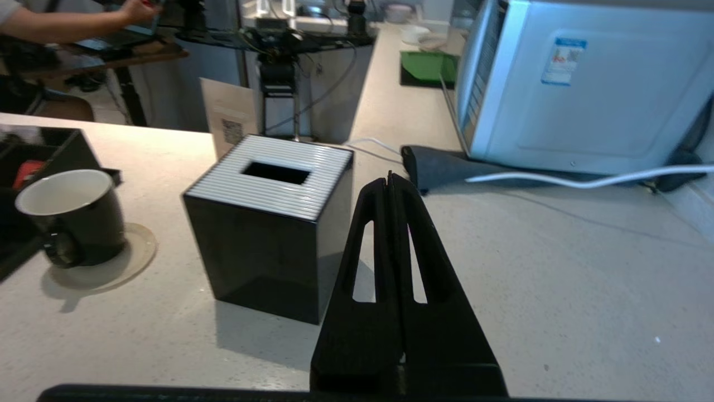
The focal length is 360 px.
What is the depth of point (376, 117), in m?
0.826
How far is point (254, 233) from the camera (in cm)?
32.6
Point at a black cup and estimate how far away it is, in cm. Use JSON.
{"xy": [72, 218], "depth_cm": 38.5}
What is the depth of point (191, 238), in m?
0.489
